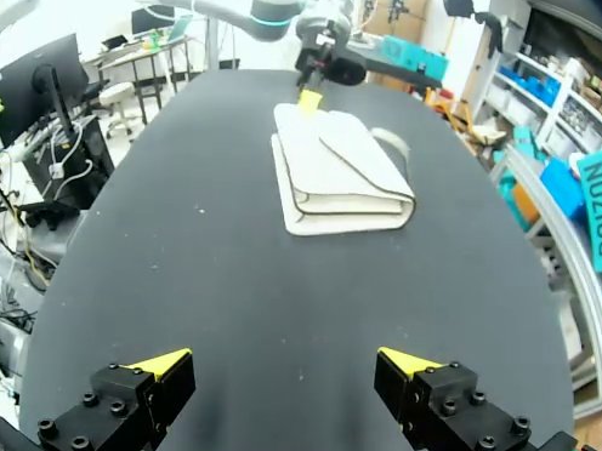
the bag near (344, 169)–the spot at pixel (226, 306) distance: 16.9 cm
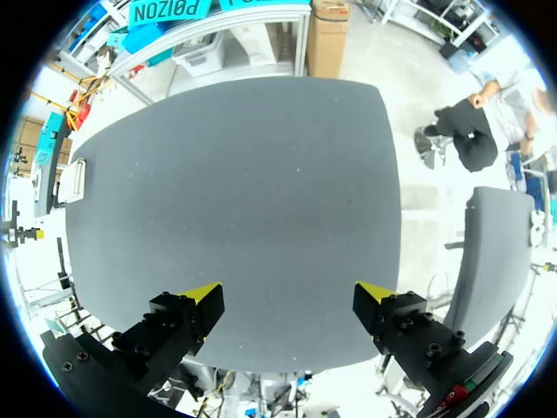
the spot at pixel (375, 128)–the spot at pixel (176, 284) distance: 54.9 cm
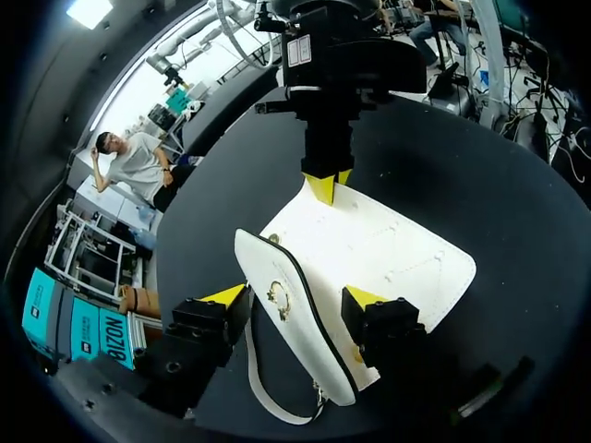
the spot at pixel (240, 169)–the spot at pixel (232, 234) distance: 16.1 cm
